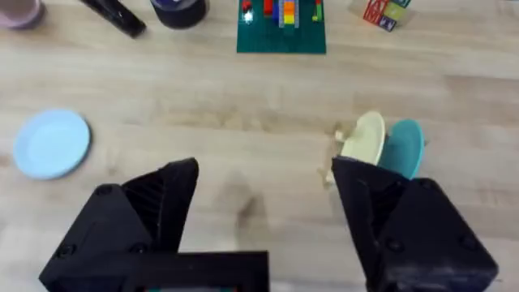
**Give me the width of the pale sky blue plate at (51, 143), please. Measure in cm.**
approx. 12.4 centimeters

**Distance, the pale sky blue plate at (51, 143) to the teal plate at (406, 146) in cm?**
approx. 53.1 centimeters

**Depth reading at the pale sky blue plate at (51, 143) in cm?**
approx. 46.9 centimeters

